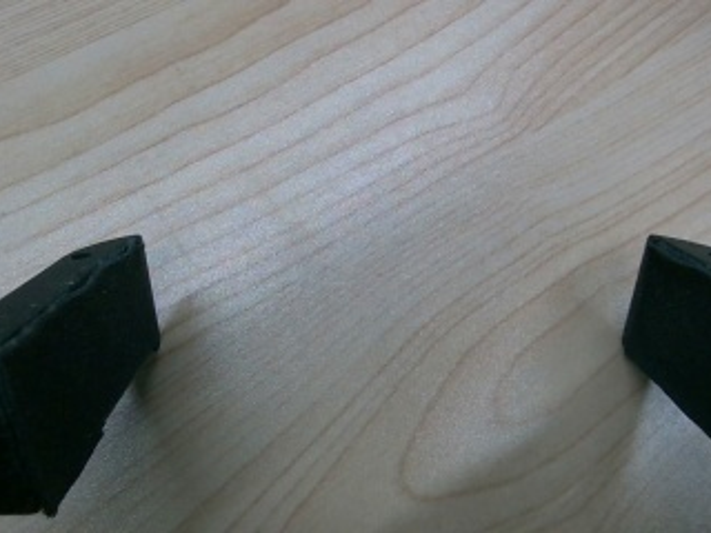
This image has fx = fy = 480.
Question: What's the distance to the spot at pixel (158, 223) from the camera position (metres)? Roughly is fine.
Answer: 0.11 m

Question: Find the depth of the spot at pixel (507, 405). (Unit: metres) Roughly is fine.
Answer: 0.09 m

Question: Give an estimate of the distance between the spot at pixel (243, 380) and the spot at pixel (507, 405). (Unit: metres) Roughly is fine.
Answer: 0.05 m

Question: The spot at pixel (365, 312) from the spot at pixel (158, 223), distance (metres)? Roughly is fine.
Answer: 0.05 m

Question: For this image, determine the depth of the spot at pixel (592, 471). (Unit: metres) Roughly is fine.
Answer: 0.09 m

